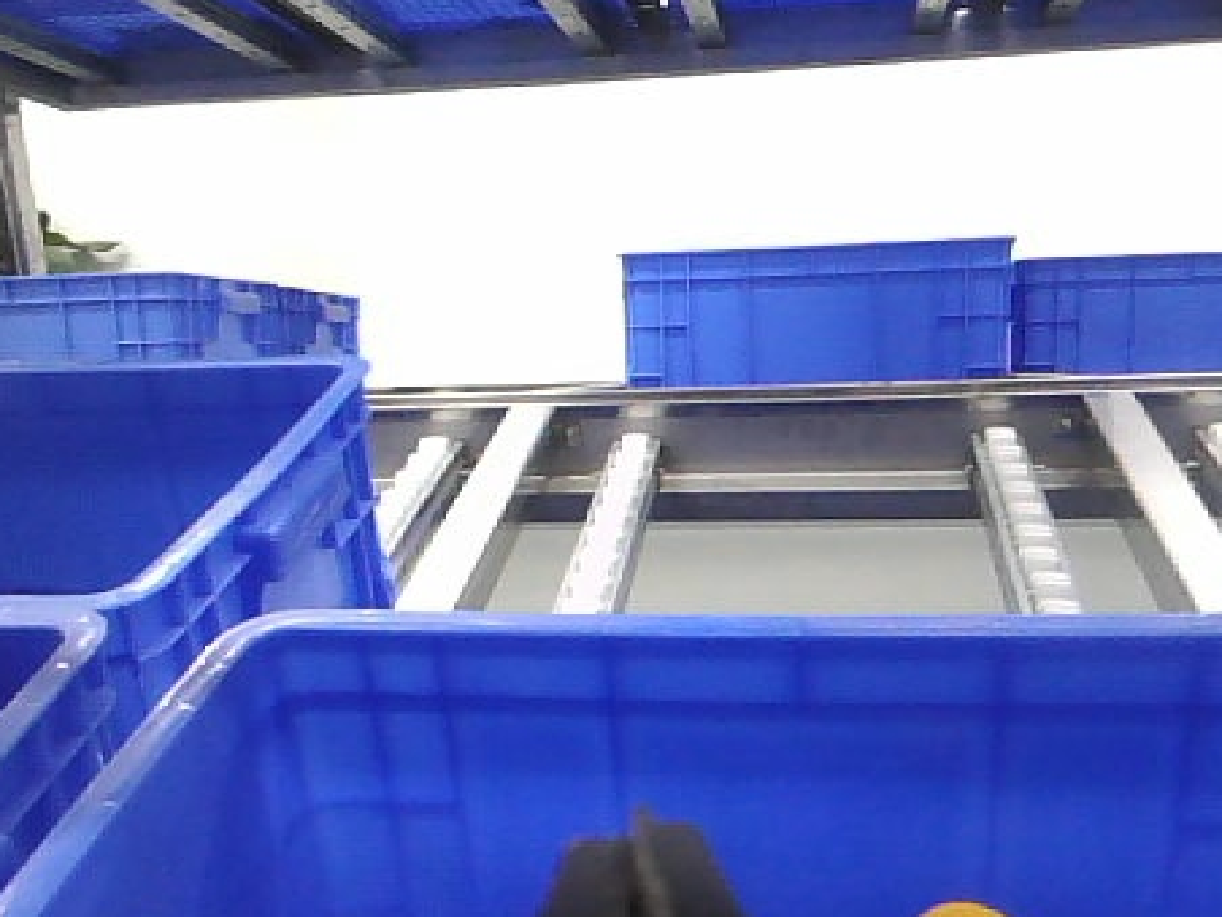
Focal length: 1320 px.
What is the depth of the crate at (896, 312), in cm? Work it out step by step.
Real size: about 37.9 cm
Opposite edges: (629, 322), (1009, 306)
Apparent size = sqrt((1009 - 629)^2 + (322 - 306)^2) = 380 px
Distance from the camera = focal length * real size / apparent size = 1320 * 37.9 / 380 = 131.7 cm
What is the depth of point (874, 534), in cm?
103.4
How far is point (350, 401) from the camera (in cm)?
72.4
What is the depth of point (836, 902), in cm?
50.2
